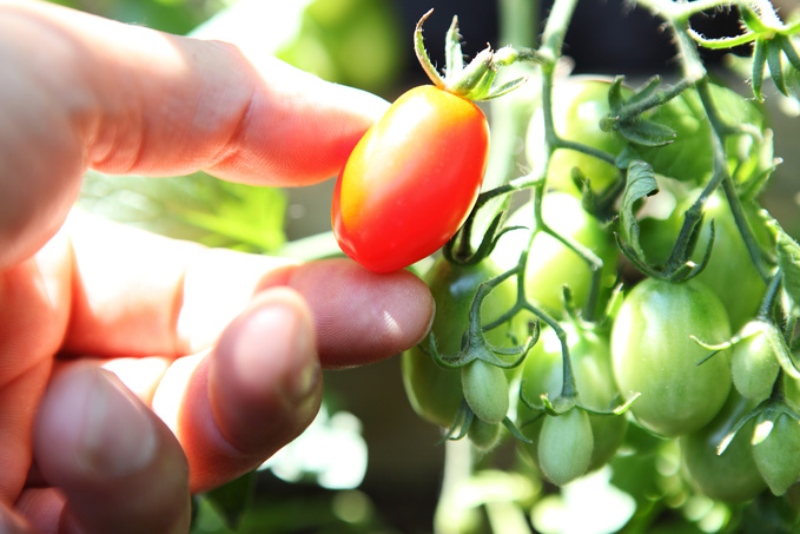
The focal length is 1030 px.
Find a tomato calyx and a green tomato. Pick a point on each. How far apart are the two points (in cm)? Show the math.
Tomato calyx: pixel (473, 71), depth ≈ 18.2 cm
Green tomato: pixel (449, 334), depth ≈ 20.0 cm
Offset across the image ≈ 4.8 cm
Depth offset = 20.0 − 18.2 = 1.8 cm
Straight-line distance = √(offset across the image² + depth offset²) = √(4.8² + 1.8²) = 5.1 cm
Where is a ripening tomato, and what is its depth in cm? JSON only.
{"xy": [411, 180], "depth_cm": 17.8}
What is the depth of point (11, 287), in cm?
21.0
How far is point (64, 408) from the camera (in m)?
0.157
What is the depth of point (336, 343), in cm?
20.3
